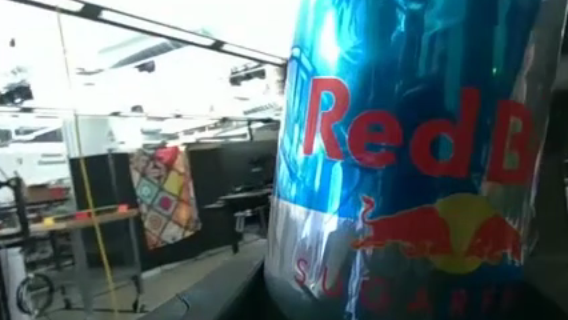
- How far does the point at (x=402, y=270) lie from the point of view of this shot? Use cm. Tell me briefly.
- The camera is 6.7 centimeters from the point at (x=402, y=270).
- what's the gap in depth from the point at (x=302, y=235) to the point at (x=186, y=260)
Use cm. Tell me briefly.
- I'd say 502.8 centimeters.
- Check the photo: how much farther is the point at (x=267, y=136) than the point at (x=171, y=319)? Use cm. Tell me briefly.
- About 485.3 centimeters.
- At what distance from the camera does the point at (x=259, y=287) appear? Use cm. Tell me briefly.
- 8.4 centimeters, roughly.
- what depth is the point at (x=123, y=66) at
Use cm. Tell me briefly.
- It's about 473.7 centimeters away.
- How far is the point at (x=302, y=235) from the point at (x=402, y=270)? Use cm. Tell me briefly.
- Close to 1.8 centimeters.
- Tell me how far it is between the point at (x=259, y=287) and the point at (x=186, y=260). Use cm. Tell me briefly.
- Roughly 526.5 centimeters in a straight line.
